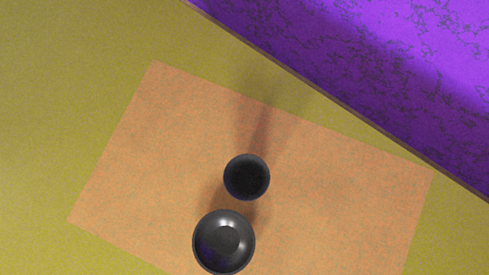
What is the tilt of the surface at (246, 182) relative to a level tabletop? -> 0°
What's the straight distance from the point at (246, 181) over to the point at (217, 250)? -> 14.0 centimetres
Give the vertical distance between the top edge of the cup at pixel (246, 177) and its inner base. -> 9.7 centimetres
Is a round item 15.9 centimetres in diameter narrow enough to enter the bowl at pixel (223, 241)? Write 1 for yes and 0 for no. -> 0
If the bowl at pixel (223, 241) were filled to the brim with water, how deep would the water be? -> 3.0 centimetres
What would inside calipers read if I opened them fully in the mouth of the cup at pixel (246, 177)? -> 7.7 centimetres
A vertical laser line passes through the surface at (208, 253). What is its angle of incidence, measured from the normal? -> 38°
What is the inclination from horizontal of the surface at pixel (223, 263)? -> 40°
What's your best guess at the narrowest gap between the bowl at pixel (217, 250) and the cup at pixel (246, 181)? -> 2.9 centimetres
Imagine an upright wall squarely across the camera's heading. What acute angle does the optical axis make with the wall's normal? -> 77°
